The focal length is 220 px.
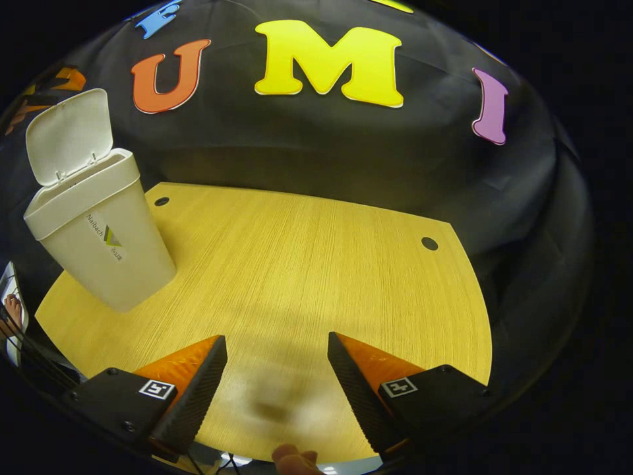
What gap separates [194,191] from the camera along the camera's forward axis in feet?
1.976

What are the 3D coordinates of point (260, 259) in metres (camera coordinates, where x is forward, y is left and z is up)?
(0.420, 0.115, -0.052)

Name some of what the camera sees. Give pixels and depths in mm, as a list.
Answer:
- worktop [284, 264]: 420 mm

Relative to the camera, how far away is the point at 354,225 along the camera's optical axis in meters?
0.555

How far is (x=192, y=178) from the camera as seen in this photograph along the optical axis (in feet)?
1.972

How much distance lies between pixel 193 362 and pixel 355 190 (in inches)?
23.40

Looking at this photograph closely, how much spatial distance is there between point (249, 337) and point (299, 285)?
0.471 ft

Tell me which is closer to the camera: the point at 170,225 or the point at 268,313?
the point at 268,313

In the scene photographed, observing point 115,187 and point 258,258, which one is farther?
point 258,258

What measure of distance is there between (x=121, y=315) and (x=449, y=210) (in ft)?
3.012

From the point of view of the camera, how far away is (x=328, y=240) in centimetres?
49.3

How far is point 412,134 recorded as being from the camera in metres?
0.438

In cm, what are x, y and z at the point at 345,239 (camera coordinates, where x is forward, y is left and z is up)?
(50.5, -7.1, -0.4)

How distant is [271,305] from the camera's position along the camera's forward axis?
0.343m

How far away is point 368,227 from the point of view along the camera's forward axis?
554 millimetres

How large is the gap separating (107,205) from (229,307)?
273mm

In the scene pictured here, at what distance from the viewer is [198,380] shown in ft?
0.233

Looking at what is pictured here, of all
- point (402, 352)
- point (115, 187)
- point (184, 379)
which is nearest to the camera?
point (184, 379)
